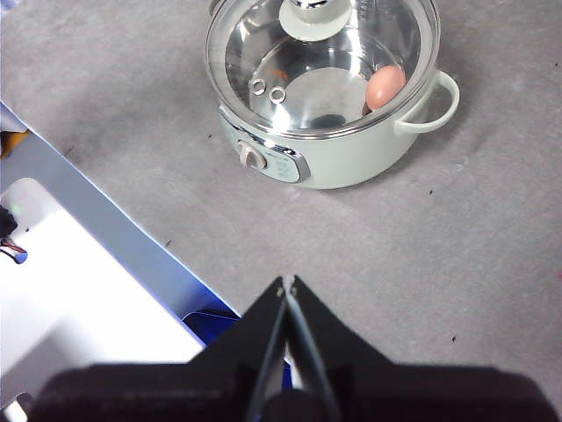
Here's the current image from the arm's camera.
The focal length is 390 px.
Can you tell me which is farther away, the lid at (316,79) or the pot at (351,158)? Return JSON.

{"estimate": "lid"}

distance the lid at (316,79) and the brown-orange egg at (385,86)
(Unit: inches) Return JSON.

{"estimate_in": 4.9}

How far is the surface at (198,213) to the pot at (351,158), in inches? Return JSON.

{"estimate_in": 8.5}

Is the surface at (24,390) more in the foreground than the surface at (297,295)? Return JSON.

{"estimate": false}

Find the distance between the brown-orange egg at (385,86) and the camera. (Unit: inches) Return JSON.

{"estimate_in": 17.2}

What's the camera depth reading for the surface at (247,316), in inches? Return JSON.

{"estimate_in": 3.9}

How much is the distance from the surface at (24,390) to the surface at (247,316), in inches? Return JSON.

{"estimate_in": 19.6}

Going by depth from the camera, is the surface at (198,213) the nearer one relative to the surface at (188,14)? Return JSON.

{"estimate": true}

